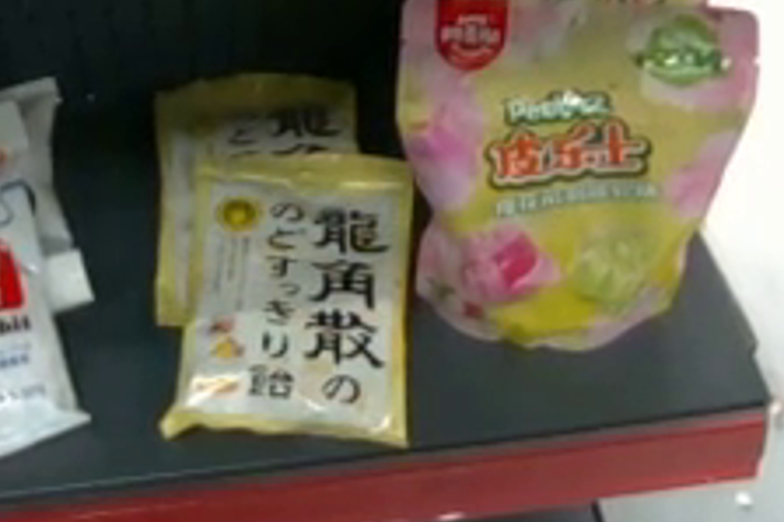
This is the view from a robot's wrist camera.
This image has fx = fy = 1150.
[request] Suppose the yellow packet near <295, 334> is to be moved into the white packet near <29, 96>'s column of the photo. Is the needed shift toward the right?
[reply] no
[request] If the two objects switched spots, which would shift left in the camera's view, the yellow packet near <295, 334> or the white packet near <29, 96>?
[reply] the yellow packet
